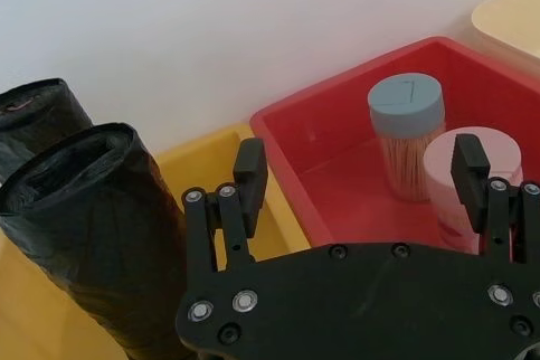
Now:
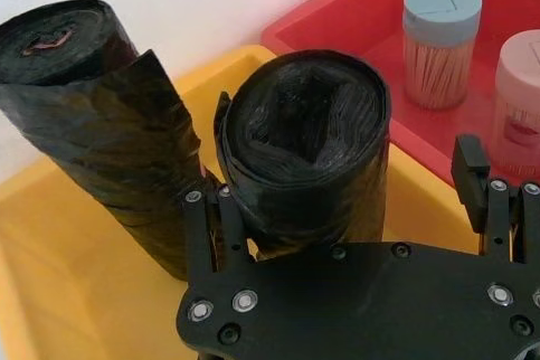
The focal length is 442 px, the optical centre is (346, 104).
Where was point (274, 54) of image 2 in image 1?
[255, 134]
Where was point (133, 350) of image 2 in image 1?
out of view
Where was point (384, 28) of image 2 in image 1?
hidden
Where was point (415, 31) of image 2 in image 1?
[375, 122]
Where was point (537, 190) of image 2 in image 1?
on the gripper
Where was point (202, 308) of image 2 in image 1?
on the gripper
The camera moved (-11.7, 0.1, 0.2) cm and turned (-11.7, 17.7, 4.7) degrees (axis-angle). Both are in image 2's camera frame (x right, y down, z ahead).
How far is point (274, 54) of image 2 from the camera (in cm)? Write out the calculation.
In image 1: (255, 134)
Lens distortion: small
With the camera's turn undone = (255, 134) rotated by (11.7, -17.7, -4.7) degrees = (96, 55)
Disparity in x = 96 - 274 = -178 px
Pixels from centre = 96 - 346 = -250 px
Depth = (focal length * move right - pixels from centre * move ahead) / disparity = (442 * (-11.7) - (-250) * 0.2) / (-178) = (-5171.4 - (-50)) / (-178) = -5121.4 / (-178) = 28.8 cm
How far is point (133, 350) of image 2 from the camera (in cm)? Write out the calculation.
In image 1: out of view, so can't triangulate
Estimated depth ~ 22.4 cm
